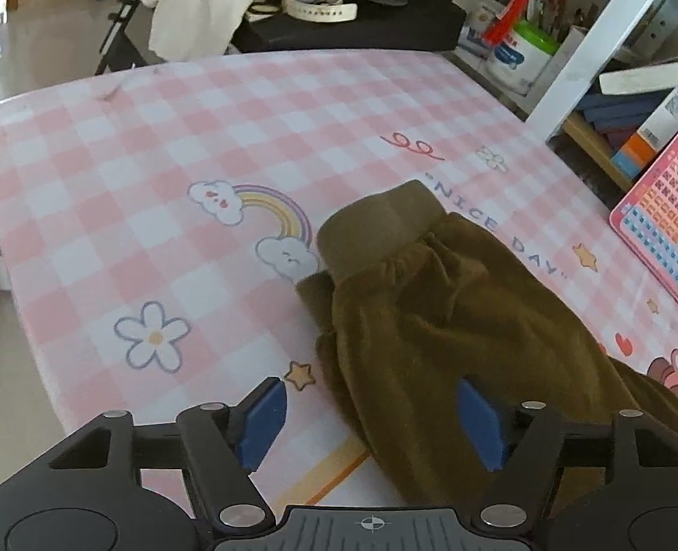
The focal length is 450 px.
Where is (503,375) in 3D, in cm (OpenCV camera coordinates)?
(8.5, 5.2, 21.8)

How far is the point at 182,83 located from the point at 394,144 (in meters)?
0.193

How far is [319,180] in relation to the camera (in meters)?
0.317

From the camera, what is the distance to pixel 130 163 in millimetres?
265

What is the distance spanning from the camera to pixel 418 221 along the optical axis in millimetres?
236

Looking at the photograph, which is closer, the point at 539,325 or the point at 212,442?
the point at 212,442

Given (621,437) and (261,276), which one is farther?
(261,276)

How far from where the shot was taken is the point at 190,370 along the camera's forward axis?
0.203 metres

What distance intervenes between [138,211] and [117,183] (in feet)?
0.090

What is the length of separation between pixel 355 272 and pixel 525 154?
1.237 ft

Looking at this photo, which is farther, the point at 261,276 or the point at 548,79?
the point at 548,79

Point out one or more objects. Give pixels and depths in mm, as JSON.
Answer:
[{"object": "brown garment", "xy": [451, 343], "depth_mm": 220}, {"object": "bench", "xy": [135, 176], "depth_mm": 260}]

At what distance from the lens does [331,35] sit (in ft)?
1.471

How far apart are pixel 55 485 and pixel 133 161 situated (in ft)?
0.815

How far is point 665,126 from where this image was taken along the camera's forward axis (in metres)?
0.419

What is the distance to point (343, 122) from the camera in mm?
374

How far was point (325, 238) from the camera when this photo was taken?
209 mm

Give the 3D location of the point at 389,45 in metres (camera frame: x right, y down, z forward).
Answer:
(0.060, -0.295, 0.516)
